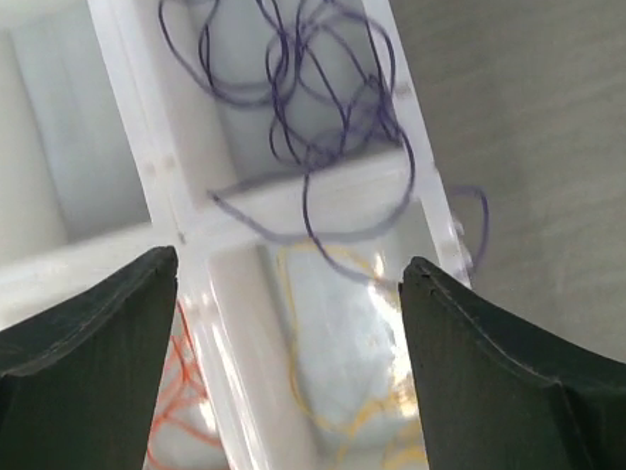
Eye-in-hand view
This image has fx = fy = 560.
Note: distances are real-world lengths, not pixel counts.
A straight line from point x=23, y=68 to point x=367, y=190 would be 9.7 inches long.
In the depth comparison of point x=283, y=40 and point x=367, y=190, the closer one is point x=367, y=190.
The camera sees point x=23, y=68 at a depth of 13.4 inches.
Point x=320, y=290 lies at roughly 13.0 inches from the camera.
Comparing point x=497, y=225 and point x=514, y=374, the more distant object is point x=497, y=225.
